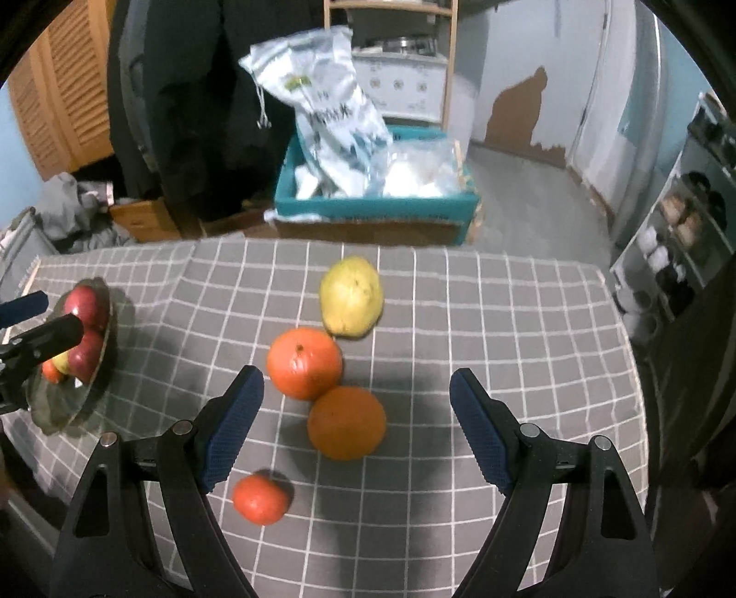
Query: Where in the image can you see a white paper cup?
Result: Not in the image
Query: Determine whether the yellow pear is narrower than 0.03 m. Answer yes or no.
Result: No
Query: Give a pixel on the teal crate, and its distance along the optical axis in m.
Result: (376,207), 0.440 m
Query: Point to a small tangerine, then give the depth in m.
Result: (260,499), 0.163 m
